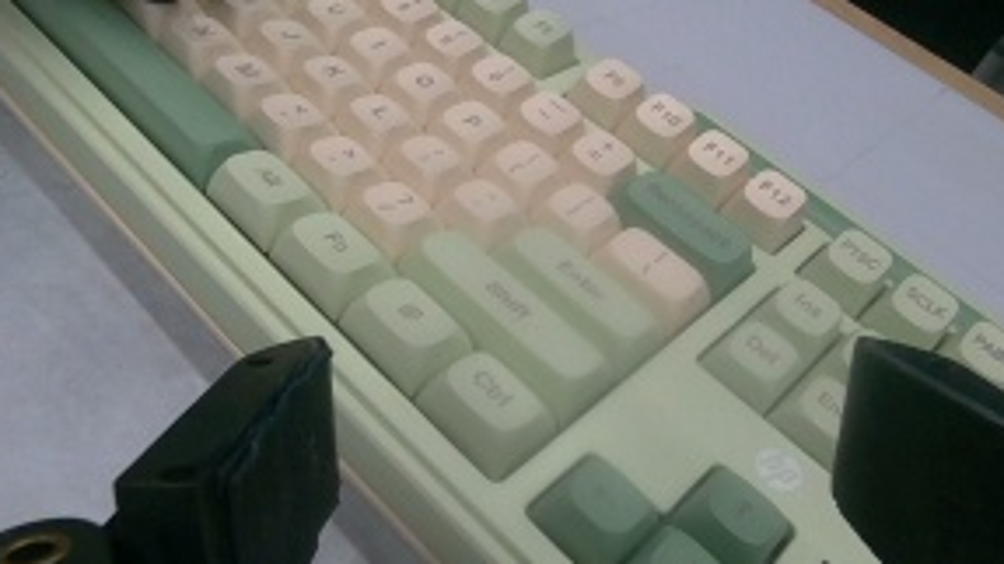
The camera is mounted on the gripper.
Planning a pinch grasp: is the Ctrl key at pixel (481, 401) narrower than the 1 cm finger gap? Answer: no
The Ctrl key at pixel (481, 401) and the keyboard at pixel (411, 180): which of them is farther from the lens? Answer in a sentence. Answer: My answer is the keyboard.
